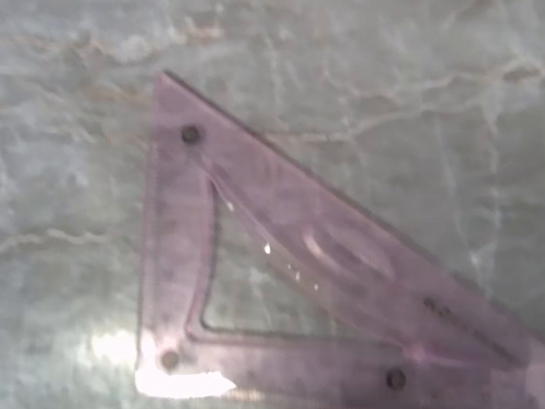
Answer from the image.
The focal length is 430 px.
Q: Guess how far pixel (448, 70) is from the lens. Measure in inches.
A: The depth is 3.6 in.
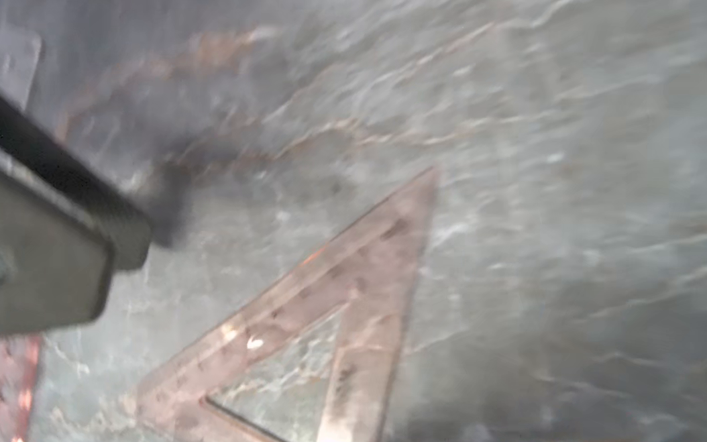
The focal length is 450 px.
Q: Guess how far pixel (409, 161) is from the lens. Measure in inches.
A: The depth is 4.3 in.
